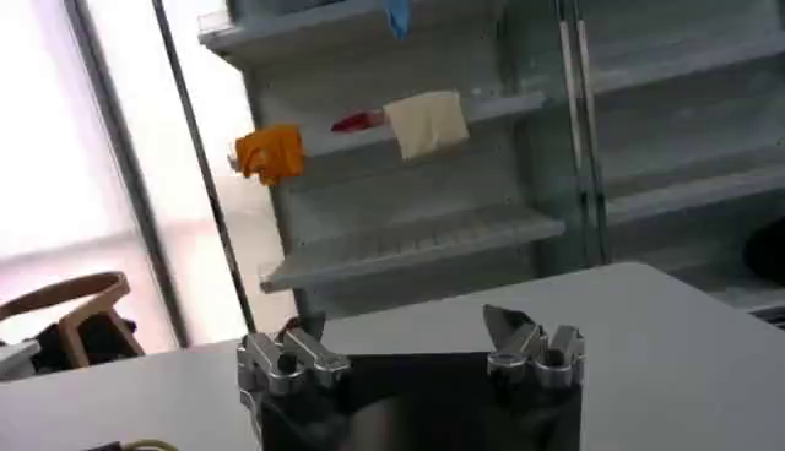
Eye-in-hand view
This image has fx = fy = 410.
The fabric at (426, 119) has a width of 190 mm.
